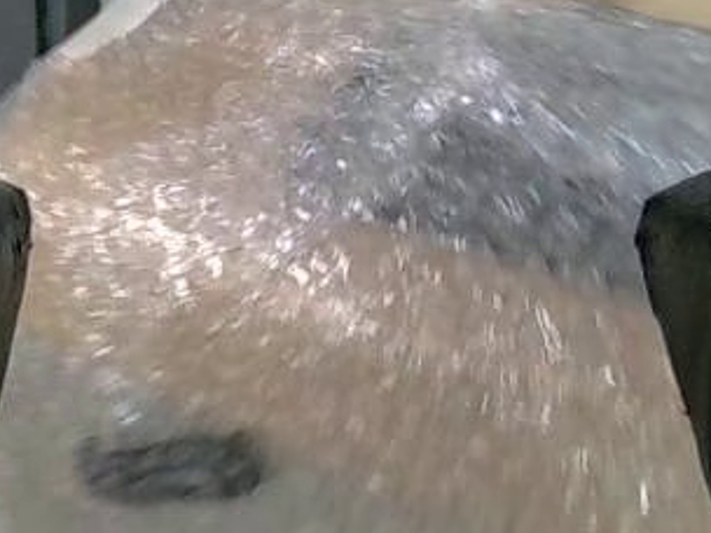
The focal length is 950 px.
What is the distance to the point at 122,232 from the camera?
241 millimetres

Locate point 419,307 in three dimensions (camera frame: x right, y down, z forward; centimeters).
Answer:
(1.3, 0.8, 20.6)

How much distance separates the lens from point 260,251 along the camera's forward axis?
219 millimetres

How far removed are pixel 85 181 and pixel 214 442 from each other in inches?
2.93

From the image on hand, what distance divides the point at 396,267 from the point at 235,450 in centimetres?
6.0

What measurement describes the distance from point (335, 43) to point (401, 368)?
0.083 m

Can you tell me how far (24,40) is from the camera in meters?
0.752

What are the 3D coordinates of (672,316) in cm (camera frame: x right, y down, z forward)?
(3.3, 0.5, 10.5)

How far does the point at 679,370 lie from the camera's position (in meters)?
0.106

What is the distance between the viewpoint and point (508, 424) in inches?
8.10

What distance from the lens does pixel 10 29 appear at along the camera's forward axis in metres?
0.749

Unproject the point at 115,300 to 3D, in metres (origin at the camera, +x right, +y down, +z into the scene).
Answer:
(-0.060, 0.008, 0.234)

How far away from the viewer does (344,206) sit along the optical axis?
0.216 m

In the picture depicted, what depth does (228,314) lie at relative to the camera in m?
0.230

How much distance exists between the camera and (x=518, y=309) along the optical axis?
20.2 centimetres
